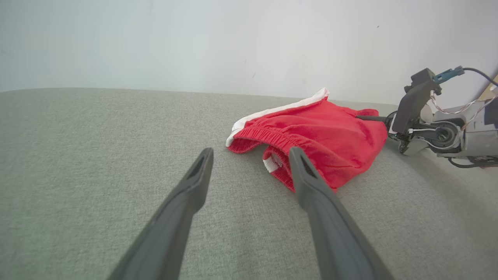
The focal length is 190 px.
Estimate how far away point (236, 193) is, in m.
0.18
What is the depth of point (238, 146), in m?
0.22
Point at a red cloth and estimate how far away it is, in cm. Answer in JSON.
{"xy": [341, 140], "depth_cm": 22.5}
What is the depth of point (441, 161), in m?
0.31
